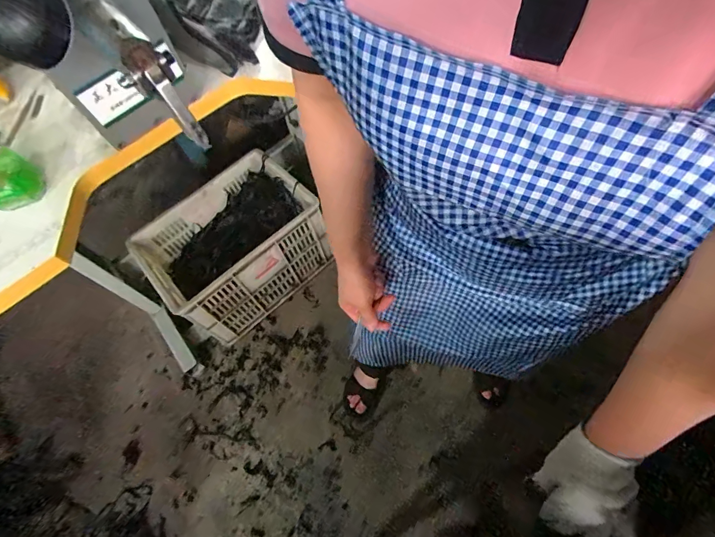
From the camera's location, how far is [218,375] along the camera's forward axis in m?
1.29

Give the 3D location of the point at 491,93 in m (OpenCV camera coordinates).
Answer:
(0.070, -0.092, 0.200)

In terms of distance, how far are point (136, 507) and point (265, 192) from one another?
1057mm

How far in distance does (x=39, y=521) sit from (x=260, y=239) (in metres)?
1.05

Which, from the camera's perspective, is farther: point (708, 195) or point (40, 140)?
point (40, 140)

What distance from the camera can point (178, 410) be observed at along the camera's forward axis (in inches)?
50.54

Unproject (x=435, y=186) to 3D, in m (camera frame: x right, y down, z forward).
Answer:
(0.053, -0.056, 0.260)

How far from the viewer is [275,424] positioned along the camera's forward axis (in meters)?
1.21

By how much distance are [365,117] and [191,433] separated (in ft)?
4.23

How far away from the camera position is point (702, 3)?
13.8 centimetres

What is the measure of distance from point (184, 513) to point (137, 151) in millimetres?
996

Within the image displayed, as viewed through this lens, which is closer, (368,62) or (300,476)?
(368,62)

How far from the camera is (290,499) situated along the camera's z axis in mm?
1101

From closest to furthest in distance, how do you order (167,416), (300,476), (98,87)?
(98,87) < (300,476) < (167,416)

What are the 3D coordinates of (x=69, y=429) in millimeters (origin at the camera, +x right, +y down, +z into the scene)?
(-926, 517, 1219)

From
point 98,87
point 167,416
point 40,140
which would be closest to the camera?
point 98,87

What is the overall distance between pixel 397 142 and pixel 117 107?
2.142 ft

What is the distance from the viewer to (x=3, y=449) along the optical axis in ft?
3.75

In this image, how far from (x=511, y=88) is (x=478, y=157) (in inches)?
1.55

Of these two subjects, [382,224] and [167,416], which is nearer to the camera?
[382,224]

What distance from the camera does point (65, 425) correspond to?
122.1 cm

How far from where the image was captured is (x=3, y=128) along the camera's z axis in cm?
77.6

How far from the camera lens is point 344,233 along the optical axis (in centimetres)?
49.2
